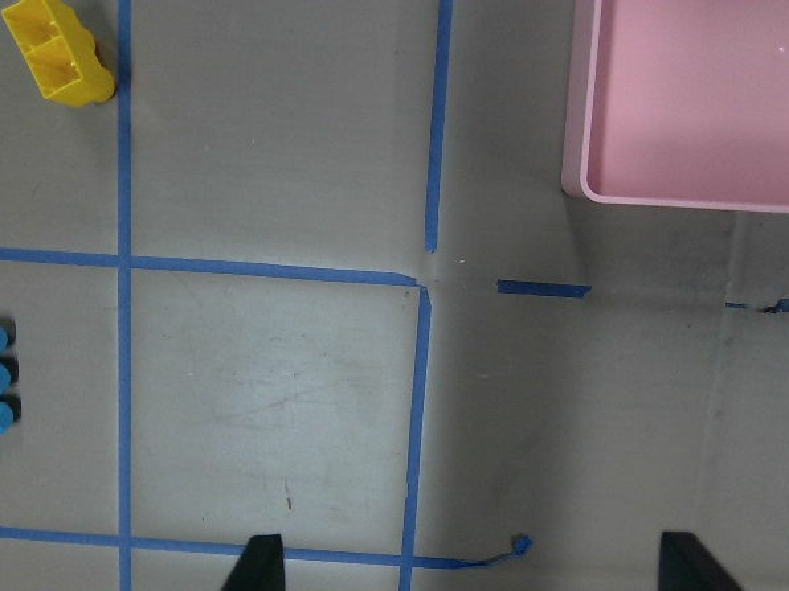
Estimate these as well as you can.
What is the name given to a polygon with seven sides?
A heptagon

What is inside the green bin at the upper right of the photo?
The bin is pink, not green, and its visible part appears empty.

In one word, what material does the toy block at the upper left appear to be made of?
Plastic

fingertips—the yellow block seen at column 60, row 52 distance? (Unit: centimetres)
~44.6 cm.

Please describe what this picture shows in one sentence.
A grey work surface marked with lines of tape is seen from above, with a toy block at the upper left, an open container at the upper right, some round-ended pieces at the left edge, and dark gripper fingers at the bottom.

